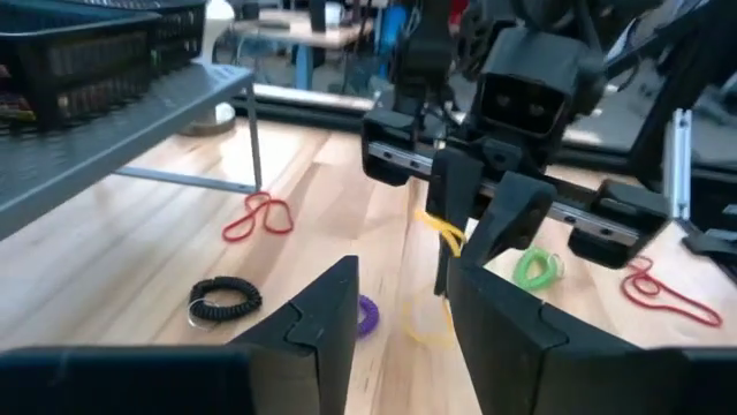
<question>If the purple coil at (366, 324) and the black coil at (213, 312) swapped places, which one would move leftward in the picture, the black coil at (213, 312) or the purple coil at (366, 324)?</question>
<answer>The purple coil.</answer>
<question>Which one, the purple coil at (366, 324) or the black coil at (213, 312), is not the leftmost of the two?</question>
<answer>The purple coil.</answer>
